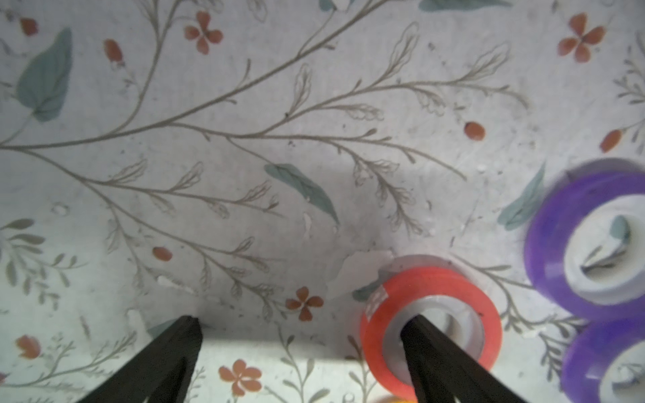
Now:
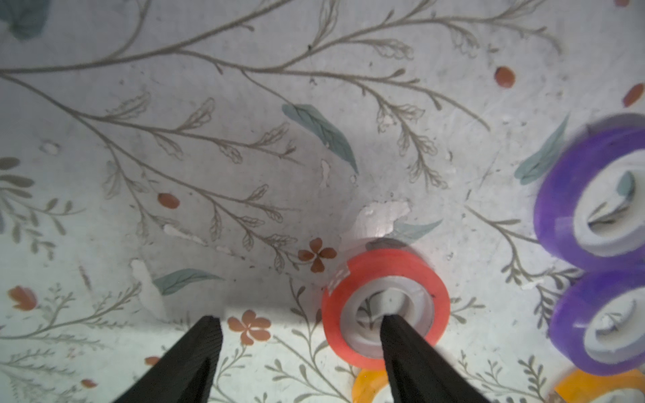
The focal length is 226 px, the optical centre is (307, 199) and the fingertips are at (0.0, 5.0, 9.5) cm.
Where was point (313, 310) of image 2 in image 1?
[303, 359]
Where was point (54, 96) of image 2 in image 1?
[65, 166]
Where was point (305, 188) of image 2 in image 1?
[289, 239]
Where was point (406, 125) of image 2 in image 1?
[383, 178]
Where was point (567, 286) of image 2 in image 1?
[573, 335]
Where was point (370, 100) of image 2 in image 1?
[345, 158]
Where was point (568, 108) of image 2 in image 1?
[544, 156]
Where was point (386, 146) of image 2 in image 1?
[365, 198]
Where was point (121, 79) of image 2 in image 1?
[122, 149]
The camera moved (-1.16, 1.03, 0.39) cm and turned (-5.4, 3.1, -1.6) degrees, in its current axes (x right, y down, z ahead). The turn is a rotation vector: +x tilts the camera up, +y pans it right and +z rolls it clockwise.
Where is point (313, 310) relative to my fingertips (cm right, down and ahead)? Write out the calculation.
In image 1: (303, 359)
Lens distortion: small
Without the rotation = (303, 359) rotated by (5.4, -3.1, 1.6) degrees = (287, 329)
Parallax in x = 287 − 313 = -26 px
Pixels from centre = 287 − 307 = -20 px
Depth = (focal length × move right − pixels from centre × move ahead) / parallax = (226 × (-1.16) − (-20) × 0.39) / (-26) = (-262.16 − (-7.8)) / (-26) = -254.36 / (-26) = 9.8 cm
Right of the camera ≈ 0.3 cm
Down from the camera ≈ 4.5 cm
Offset = (right, down, depth) − fingertips = (0.3, 4.5, 9.8) − (0.0, 5.0, 9.5) = (0.3, -0.5, 0.3) cm
Would the fingertips close on that exact spot? yes
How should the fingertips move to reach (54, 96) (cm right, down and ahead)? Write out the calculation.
In image 1: (65, 166)
Lens distortion: small, but non-square pixels can throw off triangulation
Depth by eye ≈ 7.8 cm
Right of the camera = (x − centre x) × depth / focal length = (54 − 307) × 7.8 / 226 = -8.7 cm
Down from the camera = (y − centre y) × depth / focal length = (96 − 199) × 7.8 / 226 = -3.6 cm
Offset = (right, down, depth) − fingertips = (-8.7, -3.6, 7.8) − (0.0, 5.0, 9.5) = (-8.7, -8.6, -1.7) cm
Would the fingertips close on that exact spot? no
